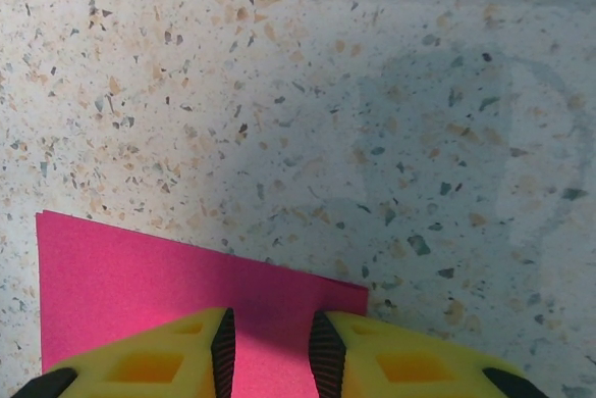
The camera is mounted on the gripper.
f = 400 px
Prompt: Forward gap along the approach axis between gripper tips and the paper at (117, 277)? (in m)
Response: 0.018

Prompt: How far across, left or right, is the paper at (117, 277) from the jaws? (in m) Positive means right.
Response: -0.044

